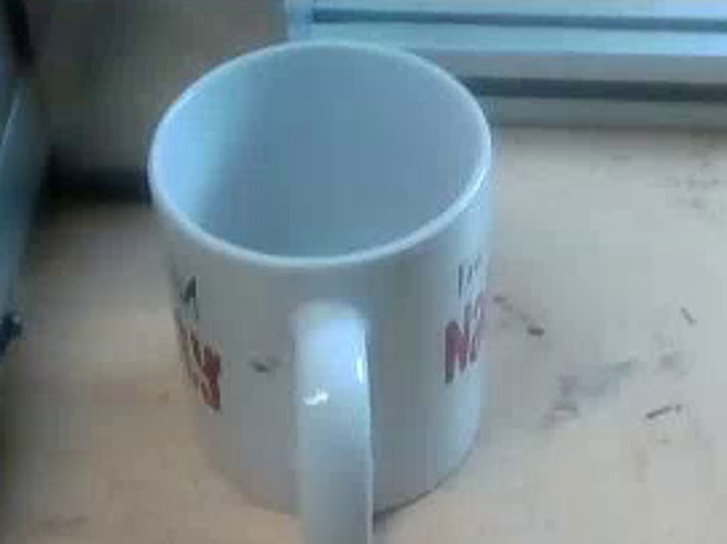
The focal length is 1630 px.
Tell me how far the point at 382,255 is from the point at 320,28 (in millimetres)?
179

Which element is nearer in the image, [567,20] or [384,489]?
[384,489]

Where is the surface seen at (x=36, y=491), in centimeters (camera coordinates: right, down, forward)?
(-8.9, 6.0, 43.8)

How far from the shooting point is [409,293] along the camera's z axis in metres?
0.375

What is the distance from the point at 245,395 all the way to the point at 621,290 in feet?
0.446

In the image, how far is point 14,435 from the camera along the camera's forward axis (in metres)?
0.453

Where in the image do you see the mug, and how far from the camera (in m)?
(323, 280), 0.363 m

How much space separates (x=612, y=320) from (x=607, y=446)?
47mm

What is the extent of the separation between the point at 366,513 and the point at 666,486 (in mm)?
104

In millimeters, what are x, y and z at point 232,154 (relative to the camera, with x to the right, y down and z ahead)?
(-34, -30, 421)

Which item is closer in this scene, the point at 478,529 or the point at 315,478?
the point at 315,478

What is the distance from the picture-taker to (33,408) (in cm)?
46.0

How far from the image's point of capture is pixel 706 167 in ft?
1.697

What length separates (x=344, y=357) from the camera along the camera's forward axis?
0.358m

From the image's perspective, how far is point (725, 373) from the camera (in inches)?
17.95

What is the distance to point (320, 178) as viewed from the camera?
0.437m

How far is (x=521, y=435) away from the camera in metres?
0.444

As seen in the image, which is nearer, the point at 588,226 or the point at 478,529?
the point at 478,529
